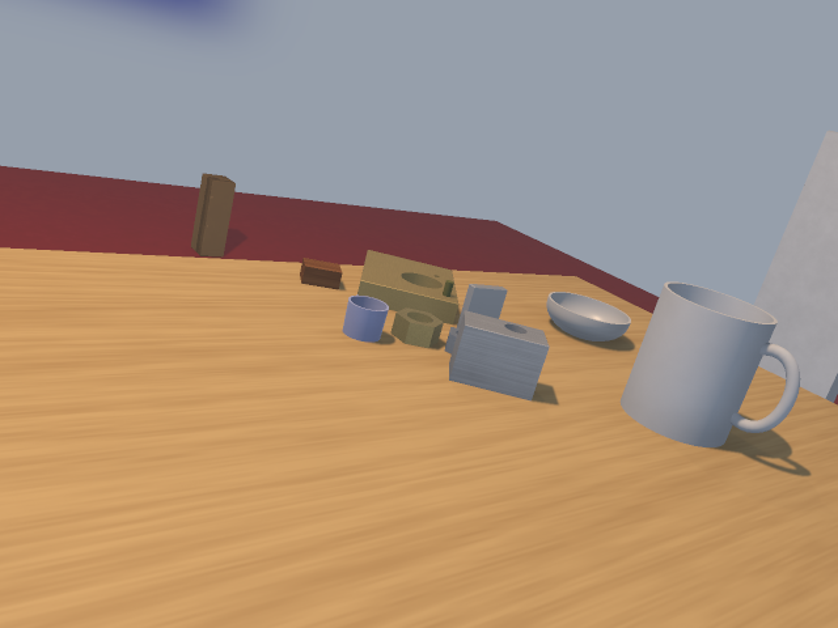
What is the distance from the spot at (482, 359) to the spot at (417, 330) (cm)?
7.9
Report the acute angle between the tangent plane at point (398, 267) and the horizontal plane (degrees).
2
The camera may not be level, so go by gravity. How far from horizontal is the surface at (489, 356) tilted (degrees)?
90
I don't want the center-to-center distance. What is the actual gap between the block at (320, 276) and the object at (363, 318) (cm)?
9.5
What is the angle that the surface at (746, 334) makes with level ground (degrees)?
90
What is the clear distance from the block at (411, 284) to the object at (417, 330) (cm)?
4.2
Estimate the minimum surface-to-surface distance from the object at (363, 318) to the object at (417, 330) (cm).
1.5
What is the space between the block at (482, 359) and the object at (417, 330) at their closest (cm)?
2.8
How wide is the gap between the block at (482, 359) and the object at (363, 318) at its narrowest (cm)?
6.3
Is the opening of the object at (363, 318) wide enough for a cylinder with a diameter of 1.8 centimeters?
Yes
